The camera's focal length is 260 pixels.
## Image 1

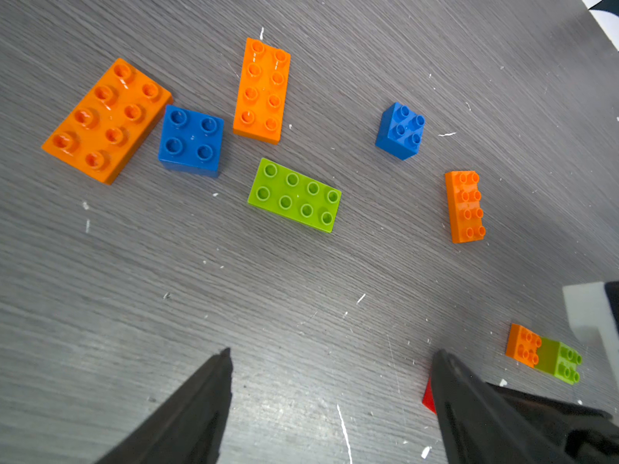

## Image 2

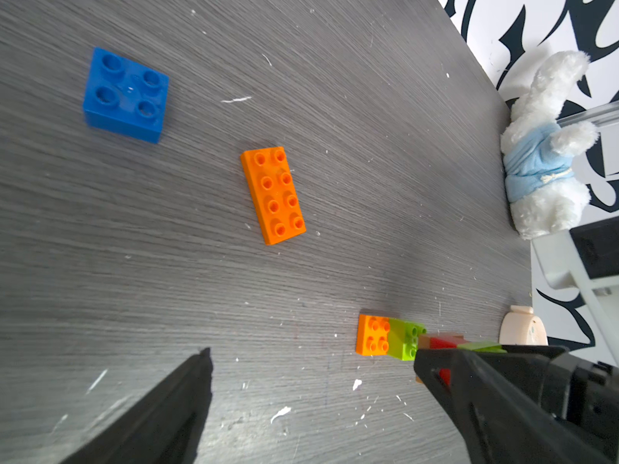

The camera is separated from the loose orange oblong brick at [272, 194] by 18.9cm.
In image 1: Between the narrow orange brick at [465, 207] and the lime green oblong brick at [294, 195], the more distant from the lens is the narrow orange brick.
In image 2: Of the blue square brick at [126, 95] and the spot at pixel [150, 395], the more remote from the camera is the blue square brick at [126, 95].
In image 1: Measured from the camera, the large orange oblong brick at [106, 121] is 15.2cm away.
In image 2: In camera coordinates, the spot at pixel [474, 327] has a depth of 37.8cm.
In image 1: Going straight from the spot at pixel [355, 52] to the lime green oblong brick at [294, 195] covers 13.5cm.
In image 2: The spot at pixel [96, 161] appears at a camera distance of 14.3cm.
